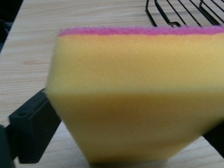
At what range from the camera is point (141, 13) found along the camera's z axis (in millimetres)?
272

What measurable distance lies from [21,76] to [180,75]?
18.9 centimetres

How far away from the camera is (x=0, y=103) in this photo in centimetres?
16.1

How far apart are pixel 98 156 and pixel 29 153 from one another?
0.040 metres

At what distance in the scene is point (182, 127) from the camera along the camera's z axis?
0.065 metres

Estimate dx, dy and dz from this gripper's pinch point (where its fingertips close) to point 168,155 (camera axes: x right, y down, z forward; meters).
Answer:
(0.036, 0.049, 0.006)

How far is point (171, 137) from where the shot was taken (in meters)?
0.070

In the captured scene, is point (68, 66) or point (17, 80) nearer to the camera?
point (68, 66)

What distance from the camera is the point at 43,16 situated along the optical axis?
260 millimetres

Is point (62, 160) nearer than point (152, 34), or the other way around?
point (152, 34)

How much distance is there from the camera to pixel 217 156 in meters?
0.134

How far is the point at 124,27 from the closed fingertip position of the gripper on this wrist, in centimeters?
16.7

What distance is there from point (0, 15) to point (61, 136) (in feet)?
4.133

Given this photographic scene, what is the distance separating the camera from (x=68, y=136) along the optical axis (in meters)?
0.143

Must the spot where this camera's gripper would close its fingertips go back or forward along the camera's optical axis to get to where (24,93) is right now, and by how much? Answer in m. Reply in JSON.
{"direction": "forward", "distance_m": 0.056}

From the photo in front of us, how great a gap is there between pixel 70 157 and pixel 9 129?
0.270 feet

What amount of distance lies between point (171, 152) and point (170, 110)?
8.2 cm

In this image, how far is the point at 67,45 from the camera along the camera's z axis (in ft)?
0.172

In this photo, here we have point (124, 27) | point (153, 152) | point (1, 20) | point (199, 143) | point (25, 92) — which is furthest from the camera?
point (1, 20)

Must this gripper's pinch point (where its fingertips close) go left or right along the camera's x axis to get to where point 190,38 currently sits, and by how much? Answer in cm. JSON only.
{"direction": "right", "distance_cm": 2.0}

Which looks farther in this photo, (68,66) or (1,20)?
(1,20)

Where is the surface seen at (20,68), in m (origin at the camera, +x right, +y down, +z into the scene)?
(-0.117, -0.019, 0.190)

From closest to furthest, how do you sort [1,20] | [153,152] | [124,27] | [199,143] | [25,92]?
[153,152] → [199,143] → [25,92] → [124,27] → [1,20]

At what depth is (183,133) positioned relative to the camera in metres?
0.066

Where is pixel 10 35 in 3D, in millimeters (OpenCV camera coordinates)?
(-155, -75, 230)

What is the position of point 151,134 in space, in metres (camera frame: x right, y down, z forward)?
(0.017, 0.022, 0.065)

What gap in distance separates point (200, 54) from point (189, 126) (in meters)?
0.035
